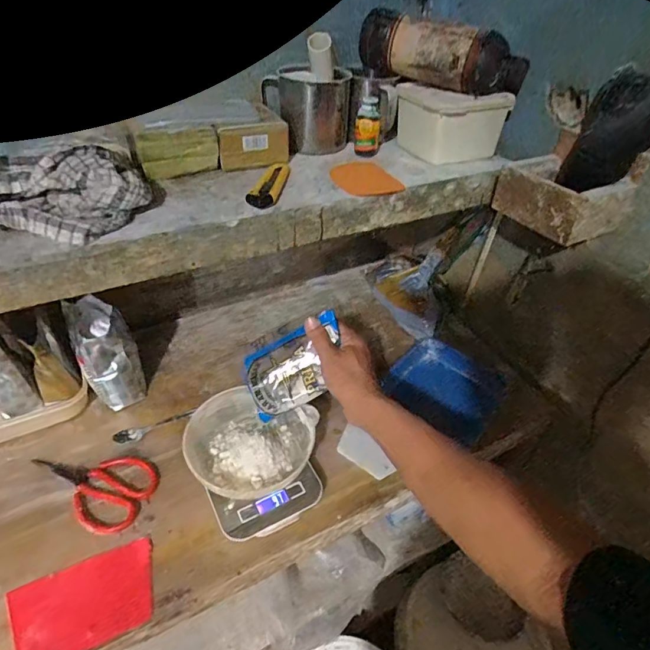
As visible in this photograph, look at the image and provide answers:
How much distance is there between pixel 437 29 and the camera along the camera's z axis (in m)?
0.604

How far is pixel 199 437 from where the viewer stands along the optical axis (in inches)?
24.40

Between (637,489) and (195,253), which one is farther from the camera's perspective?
(637,489)

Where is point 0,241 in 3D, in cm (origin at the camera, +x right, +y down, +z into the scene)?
(-32.6, -8.4, 45.4)

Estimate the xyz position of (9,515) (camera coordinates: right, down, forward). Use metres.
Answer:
(-0.394, 0.238, 0.566)

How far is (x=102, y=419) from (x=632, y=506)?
0.806 meters

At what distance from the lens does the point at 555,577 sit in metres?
0.348

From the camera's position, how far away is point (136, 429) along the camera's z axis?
0.674 m

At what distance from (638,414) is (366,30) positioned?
26.78 inches

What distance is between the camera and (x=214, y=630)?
29.27 inches

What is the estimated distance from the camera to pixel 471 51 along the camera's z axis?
59.6 cm

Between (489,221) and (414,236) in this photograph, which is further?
(414,236)

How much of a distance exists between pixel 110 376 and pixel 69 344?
0.271ft

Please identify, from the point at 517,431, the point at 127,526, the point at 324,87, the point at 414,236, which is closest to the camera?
the point at 127,526

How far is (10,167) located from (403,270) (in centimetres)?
63.4

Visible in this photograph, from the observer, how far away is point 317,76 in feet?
1.984

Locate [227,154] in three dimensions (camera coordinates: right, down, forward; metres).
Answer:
(-0.132, -0.231, 0.609)

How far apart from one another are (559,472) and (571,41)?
0.633 metres

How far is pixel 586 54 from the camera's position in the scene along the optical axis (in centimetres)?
55.8

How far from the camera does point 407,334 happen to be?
0.838 metres

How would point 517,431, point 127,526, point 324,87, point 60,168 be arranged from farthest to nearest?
point 517,431
point 324,87
point 127,526
point 60,168

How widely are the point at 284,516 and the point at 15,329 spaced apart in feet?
1.533

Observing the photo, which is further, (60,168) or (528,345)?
(528,345)
